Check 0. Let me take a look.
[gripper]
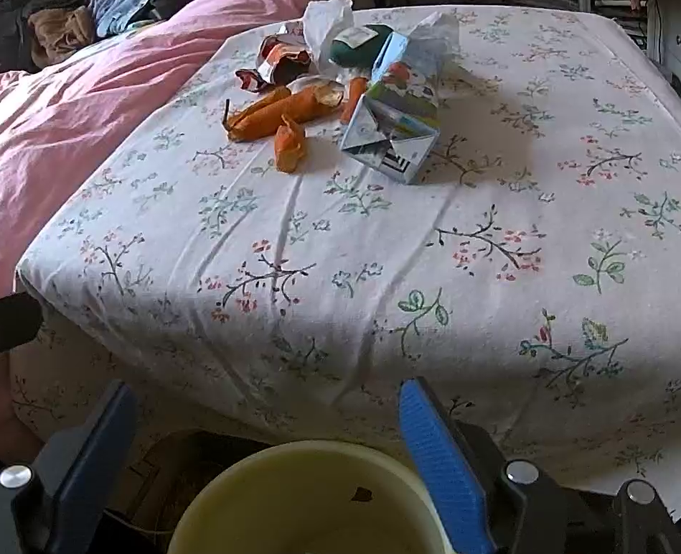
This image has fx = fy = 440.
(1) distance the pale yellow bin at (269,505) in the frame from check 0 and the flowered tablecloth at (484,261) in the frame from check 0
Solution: 11.8 in.
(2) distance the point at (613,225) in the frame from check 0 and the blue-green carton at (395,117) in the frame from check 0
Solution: 5.0 in.
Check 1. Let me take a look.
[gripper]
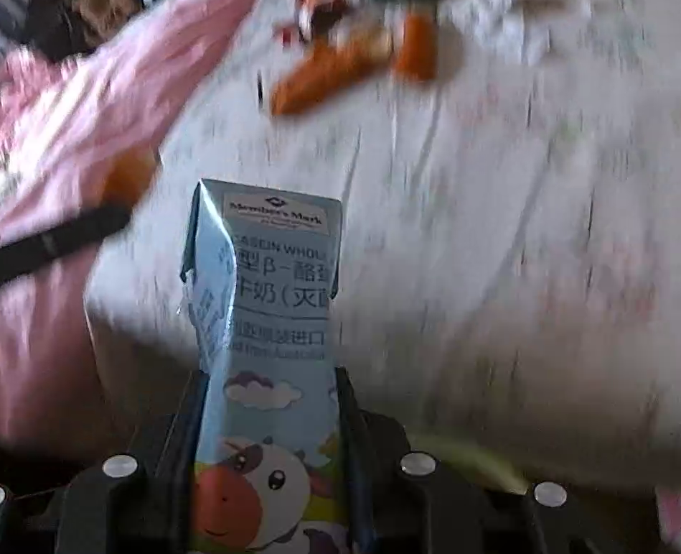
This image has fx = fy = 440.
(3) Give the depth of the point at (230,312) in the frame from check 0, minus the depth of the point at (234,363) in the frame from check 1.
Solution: 4.7 in.
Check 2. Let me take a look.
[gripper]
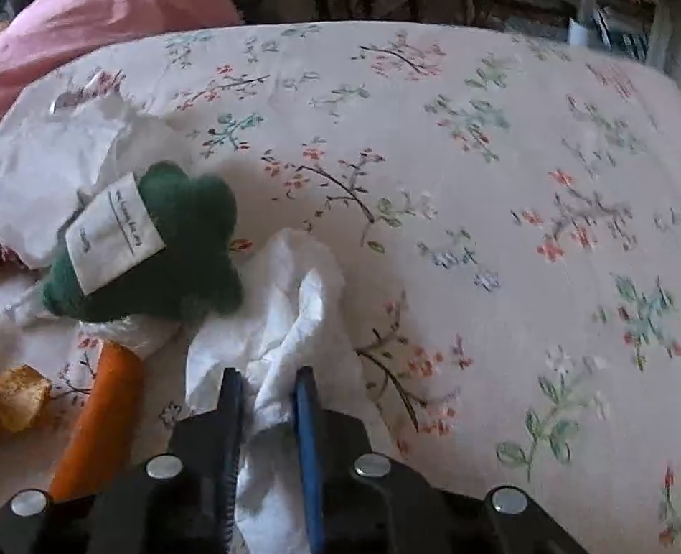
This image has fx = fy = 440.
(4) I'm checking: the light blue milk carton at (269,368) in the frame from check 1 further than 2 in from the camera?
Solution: Yes.
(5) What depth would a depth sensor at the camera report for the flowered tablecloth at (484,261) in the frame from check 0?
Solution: 7.6 in.
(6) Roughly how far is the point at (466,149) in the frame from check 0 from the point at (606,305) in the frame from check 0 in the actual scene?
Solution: 5.6 in.
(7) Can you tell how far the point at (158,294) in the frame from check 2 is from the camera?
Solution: 5.4 in.
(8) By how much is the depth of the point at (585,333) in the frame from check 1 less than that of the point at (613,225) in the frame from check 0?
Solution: 2.7 in.
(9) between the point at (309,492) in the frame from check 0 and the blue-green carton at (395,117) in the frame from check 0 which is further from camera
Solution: The point at (309,492) in the frame from check 0.
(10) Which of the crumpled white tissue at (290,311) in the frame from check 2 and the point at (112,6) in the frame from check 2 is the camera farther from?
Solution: The point at (112,6) in the frame from check 2.
